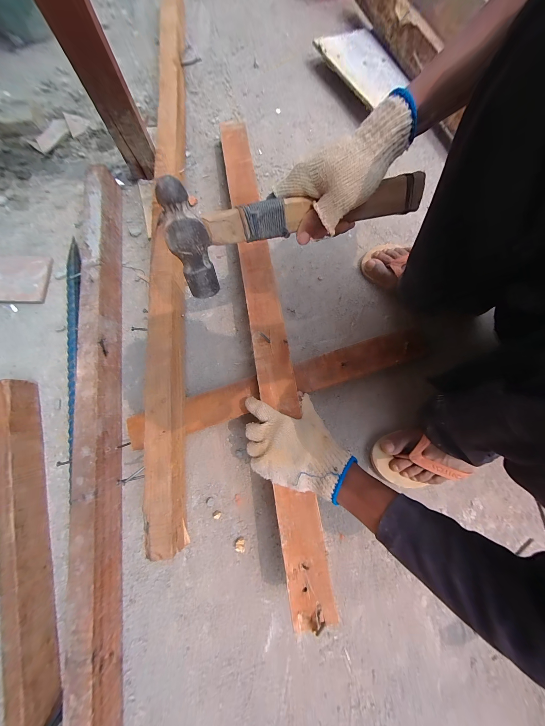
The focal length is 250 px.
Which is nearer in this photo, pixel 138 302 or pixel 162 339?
pixel 162 339

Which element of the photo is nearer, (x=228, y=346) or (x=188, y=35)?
(x=228, y=346)

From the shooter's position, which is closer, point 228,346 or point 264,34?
point 228,346

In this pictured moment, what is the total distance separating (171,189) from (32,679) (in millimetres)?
612

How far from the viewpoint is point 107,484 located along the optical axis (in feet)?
1.205

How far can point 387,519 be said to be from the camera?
0.242 m

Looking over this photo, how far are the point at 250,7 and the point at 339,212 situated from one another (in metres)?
0.933

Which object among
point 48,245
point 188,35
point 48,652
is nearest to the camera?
point 48,652

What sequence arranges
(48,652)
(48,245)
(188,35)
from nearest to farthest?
(48,652)
(48,245)
(188,35)

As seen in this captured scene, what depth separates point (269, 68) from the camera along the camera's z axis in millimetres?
629

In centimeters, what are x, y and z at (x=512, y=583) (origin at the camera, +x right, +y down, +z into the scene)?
(17.4, 15.9, 17.8)

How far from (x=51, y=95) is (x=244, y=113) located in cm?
45.0

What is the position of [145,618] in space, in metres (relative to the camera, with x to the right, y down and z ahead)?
(-0.190, 0.383, 0.368)

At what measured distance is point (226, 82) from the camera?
23.83 inches

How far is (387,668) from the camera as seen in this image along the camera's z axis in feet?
1.170

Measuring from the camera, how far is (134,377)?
0.439 m

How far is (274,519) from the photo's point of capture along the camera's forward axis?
1.314 feet

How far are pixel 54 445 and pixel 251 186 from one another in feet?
1.948

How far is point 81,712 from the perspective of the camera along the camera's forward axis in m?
0.296

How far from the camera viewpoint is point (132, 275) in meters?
0.484

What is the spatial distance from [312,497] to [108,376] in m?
0.367

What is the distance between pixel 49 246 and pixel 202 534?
61.5 cm

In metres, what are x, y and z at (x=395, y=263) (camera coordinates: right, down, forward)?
(0.228, -0.183, 0.454)
